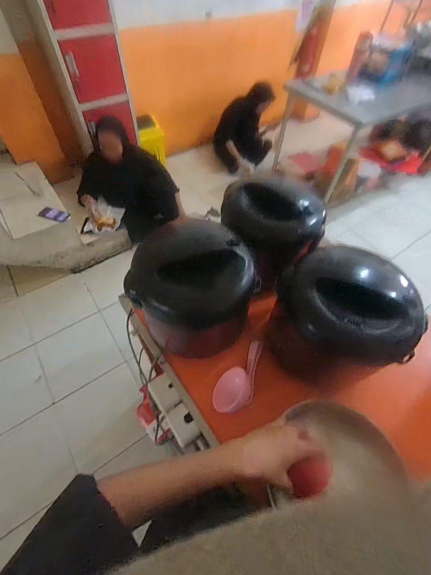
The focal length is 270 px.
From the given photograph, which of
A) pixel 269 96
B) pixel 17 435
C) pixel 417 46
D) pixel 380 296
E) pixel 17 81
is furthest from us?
pixel 269 96

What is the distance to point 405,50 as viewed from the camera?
1833 millimetres

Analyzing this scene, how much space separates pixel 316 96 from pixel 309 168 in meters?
0.644

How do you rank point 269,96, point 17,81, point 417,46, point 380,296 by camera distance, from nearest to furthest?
point 380,296 → point 17,81 → point 417,46 → point 269,96

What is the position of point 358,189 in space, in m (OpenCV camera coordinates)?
(1.205, -0.825, 2.246)

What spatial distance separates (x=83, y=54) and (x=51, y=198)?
2.699ft

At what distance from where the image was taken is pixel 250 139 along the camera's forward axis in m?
2.517

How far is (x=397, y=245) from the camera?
6.565ft

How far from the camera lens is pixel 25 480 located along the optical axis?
1.242 m

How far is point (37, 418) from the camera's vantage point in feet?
4.435

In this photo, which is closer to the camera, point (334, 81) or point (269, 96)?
point (334, 81)

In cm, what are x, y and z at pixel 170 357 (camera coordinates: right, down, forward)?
(-10.7, 16.7, 63.3)

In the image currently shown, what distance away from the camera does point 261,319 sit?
0.703 meters

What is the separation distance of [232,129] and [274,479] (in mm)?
2642

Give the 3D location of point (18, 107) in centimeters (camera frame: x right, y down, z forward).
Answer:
(-122.6, -111.9, 165.7)

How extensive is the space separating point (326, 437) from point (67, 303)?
1805mm

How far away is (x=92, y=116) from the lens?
1726 millimetres

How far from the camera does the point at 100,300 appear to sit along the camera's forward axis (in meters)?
1.876

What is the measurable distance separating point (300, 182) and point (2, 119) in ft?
7.134

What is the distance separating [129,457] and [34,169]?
1.817 meters

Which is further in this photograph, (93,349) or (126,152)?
(126,152)

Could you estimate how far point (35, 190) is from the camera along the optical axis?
5.277ft

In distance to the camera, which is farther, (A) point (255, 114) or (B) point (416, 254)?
(A) point (255, 114)
